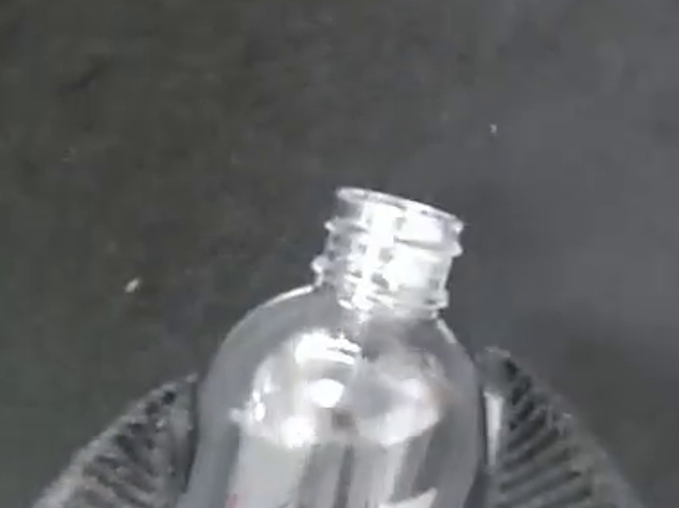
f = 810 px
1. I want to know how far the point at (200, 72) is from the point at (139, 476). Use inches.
3.0in
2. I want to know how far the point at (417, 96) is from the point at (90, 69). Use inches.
2.3in
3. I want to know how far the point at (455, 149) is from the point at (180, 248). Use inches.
2.1in
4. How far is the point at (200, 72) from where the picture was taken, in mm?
147mm
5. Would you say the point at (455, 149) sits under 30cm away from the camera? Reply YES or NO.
YES
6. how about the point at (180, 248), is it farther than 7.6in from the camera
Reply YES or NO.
NO
